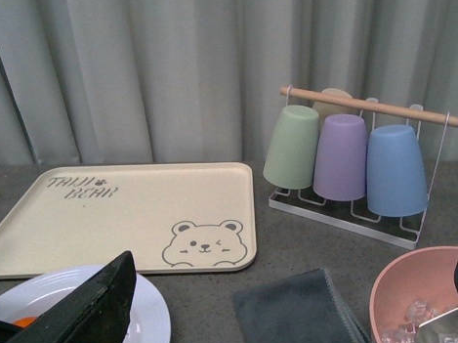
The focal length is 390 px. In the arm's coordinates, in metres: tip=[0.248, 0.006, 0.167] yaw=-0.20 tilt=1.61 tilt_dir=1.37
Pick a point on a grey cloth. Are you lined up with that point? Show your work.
Grey cloth: pixel (304, 334)
Spot straight below the gripper: below the image
Error right in the image ≈ 0.037 m
Error up in the image ≈ 0.209 m
Image right, in the arm's axes = (cos(yaw), sin(yaw)) = (cos(-0.20), sin(-0.20)) = (0.980, -0.199)
Image up, in the arm's axes = (-sin(yaw), cos(yaw)) = (0.199, 0.980)
Move = error right × image right + error up × image up = 0.037 × (0.980, -0.199) + 0.209 × (0.199, 0.980) = (0.078, 0.197) m
Goal = tip + move = (0.248, 0.006) + (0.078, 0.197) = (0.326, 0.203) m
Distance to move = √(0.078² + 0.197²) = 0.212 m
Lined up (within 0.02 m)? 0.212 ≥ 0.02, so no
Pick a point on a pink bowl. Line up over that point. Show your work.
Pink bowl: pixel (421, 274)
Spot straight below the gripper: below the image
Error right in the image ≈ 0.159 m
Error up in the image ≈ 0.229 m
Image right, in the arm's axes = (cos(yaw), sin(yaw)) = (cos(-0.20), sin(-0.20)) = (0.980, -0.199)
Image up, in the arm's axes = (-sin(yaw), cos(yaw)) = (0.199, 0.980)
Move = error right × image right + error up × image up = 0.159 × (0.980, -0.199) + 0.229 × (0.199, 0.980) = (0.201, 0.193) m
Goal = tip + move = (0.248, 0.006) + (0.201, 0.193) = (0.449, 0.199) m
Distance to move = √(0.201² + 0.193²) = 0.279 m
Already lined up (within 0.02 m)? 0.279 ≥ 0.02, so no
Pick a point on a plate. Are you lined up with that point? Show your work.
Plate: pixel (34, 296)
Spot straight below the gripper: below the image
Error right in the image ≈ -0.264 m
Error up in the image ≈ 0.243 m
Image right, in the arm's axes = (cos(yaw), sin(yaw)) = (cos(-0.20), sin(-0.20)) = (0.980, -0.199)
Image up, in the arm's axes = (-sin(yaw), cos(yaw)) = (0.199, 0.980)
Move = error right × image right + error up × image up = -0.264 × (0.980, -0.199) + 0.243 × (0.199, 0.980) = (-0.210, 0.291) m
Goal = tip + move = (0.248, 0.006) + (-0.210, 0.291) = (0.038, 0.297) m
Distance to move = √((-0.210)² + 0.291²) = 0.359 m
Lined up (within 0.02 m)? 0.359 ≥ 0.02, so no
